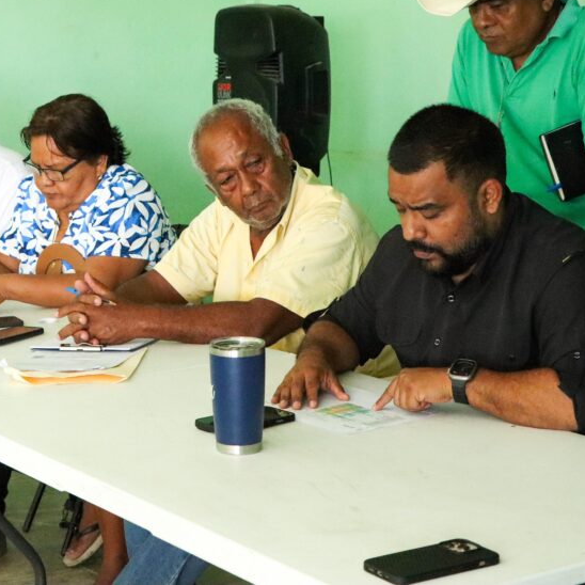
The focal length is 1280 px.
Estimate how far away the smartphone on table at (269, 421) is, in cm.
219.5
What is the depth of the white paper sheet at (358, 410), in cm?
223.2
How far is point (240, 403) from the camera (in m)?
1.987
